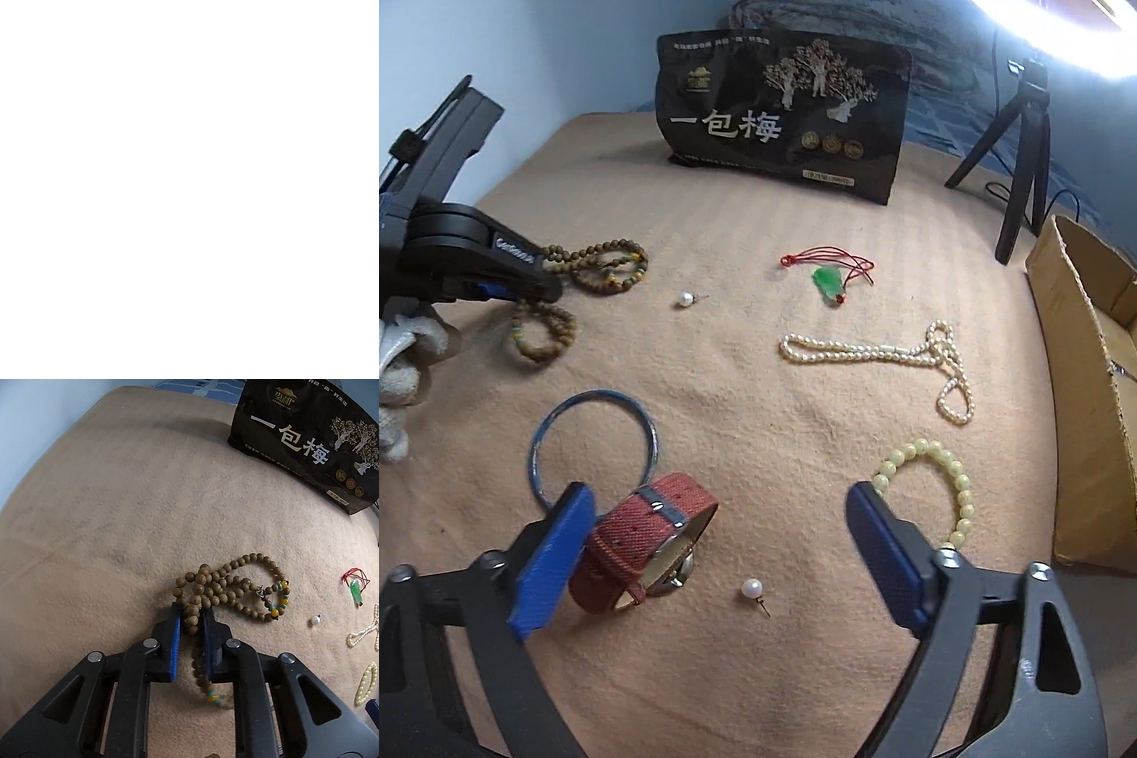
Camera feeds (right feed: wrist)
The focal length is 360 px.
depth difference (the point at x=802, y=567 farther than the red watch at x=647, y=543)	0.035 m
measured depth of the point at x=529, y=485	0.148 m
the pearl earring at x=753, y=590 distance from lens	0.125 m
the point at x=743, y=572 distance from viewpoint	0.133 m
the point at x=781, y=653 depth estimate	0.114 m
